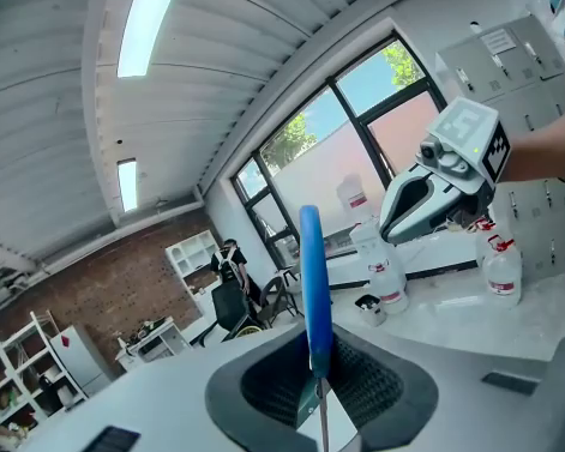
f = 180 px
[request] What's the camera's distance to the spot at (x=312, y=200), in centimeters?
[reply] Looks like 320.7 centimeters.
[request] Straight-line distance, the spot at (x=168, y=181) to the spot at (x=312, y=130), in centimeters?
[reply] Around 309.2 centimeters, point to point.
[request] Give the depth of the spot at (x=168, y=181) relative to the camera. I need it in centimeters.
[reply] Estimated at 365.8 centimeters.
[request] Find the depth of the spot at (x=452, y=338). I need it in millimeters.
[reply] It's 934 millimeters away.
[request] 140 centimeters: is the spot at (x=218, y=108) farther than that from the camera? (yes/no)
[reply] Yes.
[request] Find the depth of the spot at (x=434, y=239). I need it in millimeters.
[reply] The camera is 1767 millimeters from the spot at (x=434, y=239).
